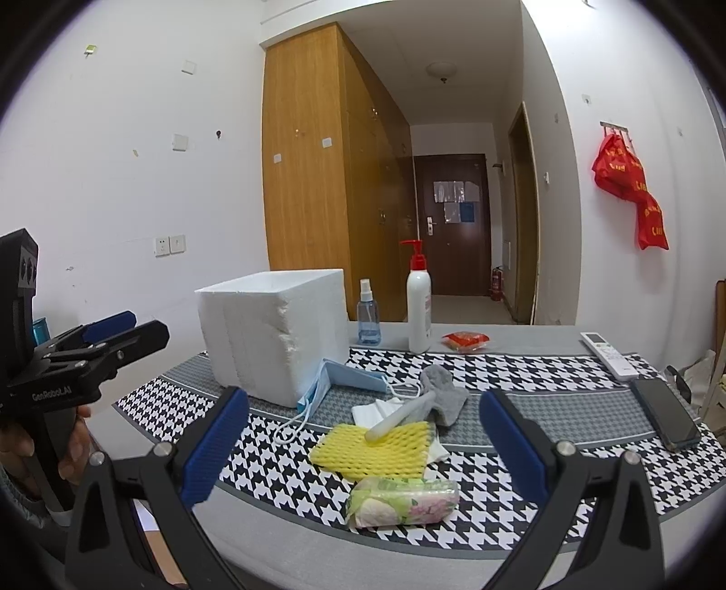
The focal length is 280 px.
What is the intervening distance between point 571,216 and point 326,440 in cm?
156.7

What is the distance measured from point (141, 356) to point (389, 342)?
0.47 meters

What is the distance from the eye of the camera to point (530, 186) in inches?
86.23

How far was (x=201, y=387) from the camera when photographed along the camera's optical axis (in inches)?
15.91

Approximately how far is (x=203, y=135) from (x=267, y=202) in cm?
65.1

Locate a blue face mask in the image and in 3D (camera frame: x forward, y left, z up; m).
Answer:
[336,376], at (0.391, 0.039, -0.098)

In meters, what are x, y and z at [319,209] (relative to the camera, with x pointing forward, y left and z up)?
(1.556, 0.256, 0.585)

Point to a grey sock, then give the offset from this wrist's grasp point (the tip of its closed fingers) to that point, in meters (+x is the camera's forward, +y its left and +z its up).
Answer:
(442, 386), offset (0.220, -0.104, -0.067)

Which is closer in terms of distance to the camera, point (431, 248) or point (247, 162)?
point (247, 162)

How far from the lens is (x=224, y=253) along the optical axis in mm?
1387

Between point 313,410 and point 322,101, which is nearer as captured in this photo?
point 313,410

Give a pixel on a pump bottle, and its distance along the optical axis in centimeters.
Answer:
[418,309], 46.6 centimeters

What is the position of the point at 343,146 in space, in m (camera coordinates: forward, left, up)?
(1.411, 0.112, 0.935)

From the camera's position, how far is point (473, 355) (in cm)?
45.6

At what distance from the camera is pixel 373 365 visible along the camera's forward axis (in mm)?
462

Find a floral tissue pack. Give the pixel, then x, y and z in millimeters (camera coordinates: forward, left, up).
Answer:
(403, 499), at (170, -30, -142)

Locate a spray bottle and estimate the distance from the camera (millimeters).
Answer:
[369, 317], 538 millimeters

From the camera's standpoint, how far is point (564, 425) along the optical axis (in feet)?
0.80

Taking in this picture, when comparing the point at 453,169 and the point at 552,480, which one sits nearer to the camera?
the point at 552,480

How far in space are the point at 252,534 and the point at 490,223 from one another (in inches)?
157.29

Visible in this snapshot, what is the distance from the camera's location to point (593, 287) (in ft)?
3.43

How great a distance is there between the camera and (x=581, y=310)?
1.10 metres

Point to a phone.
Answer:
[664,413]
